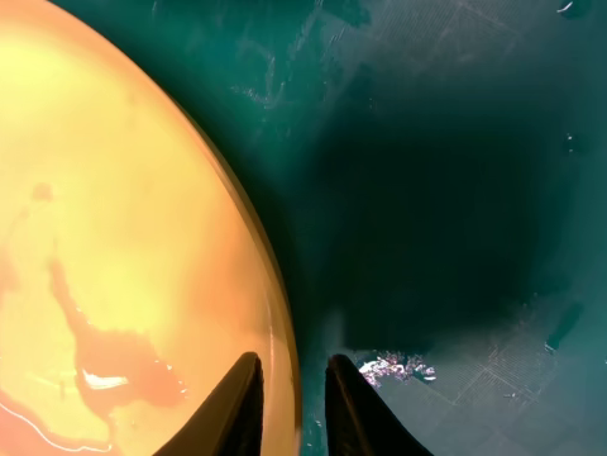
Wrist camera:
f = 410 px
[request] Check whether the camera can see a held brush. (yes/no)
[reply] No
